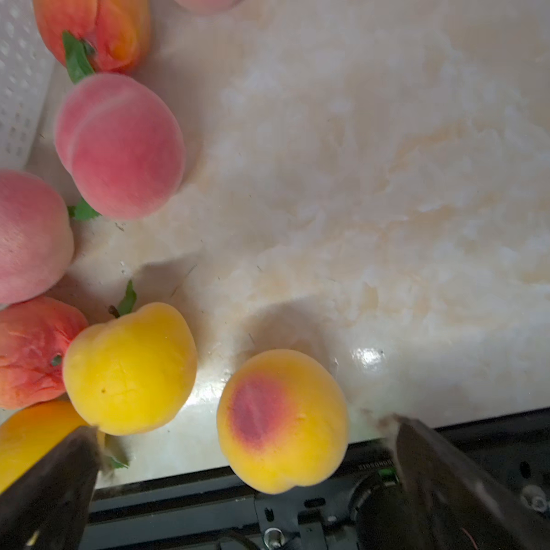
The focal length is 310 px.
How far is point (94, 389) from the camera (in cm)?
18.0
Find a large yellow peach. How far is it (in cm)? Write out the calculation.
Location: (283, 415)
Opposite edges: (218, 435), (345, 404)
Span in pixels = √((345 − 218)² + (435 − 404)²) = 131 px
Real span ≈ 7.9 cm
Depth = focal length × real span ÷ span in pixels = 310 × 7.9 ÷ 131 = 18.7 cm
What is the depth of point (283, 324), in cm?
24.1
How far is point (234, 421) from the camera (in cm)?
18.0
